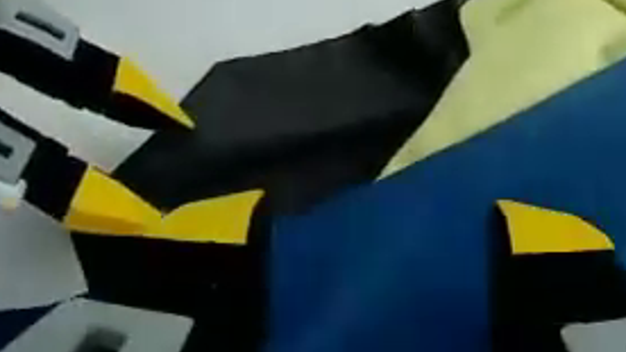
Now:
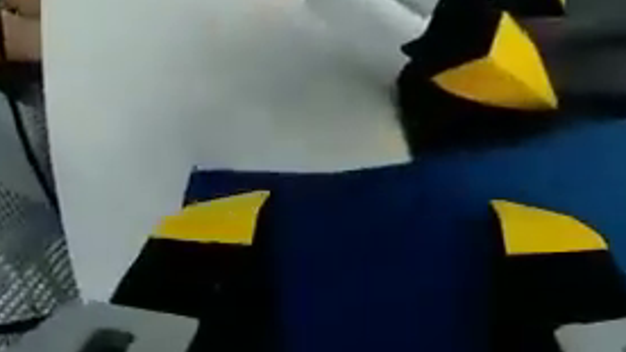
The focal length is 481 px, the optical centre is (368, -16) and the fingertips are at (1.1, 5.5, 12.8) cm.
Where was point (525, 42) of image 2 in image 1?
[117, 186]
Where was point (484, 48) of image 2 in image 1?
[67, 204]
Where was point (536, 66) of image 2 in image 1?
[138, 204]
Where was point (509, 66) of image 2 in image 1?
[103, 210]
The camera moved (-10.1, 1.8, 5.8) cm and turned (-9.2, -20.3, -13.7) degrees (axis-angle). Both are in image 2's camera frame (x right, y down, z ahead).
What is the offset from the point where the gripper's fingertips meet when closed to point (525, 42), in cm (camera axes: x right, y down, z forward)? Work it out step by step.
In image 1: (117, 186)
Lens distortion: too large to triangulate
Depth ≈ 14.9 cm
Right of the camera ≈ 5.1 cm
Down from the camera ≈ 1.9 cm
Offset = (right, down, depth) − fingertips = (5.1, 1.9, 14.9) − (1.1, 5.5, 12.8) = (4.0, -3.6, 2.1) cm
Between the fingers? no
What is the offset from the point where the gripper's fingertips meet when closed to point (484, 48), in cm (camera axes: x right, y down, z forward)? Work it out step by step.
In image 1: (67, 204)
Lens distortion: too large to triangulate
Depth ≈ 13.6 cm
Right of the camera ≈ 3.4 cm
Down from the camera ≈ 1.9 cm
Offset = (right, down, depth) − fingertips = (3.4, 1.9, 13.6) − (1.1, 5.5, 12.8) = (2.3, -3.6, 0.8) cm
Between the fingers? no
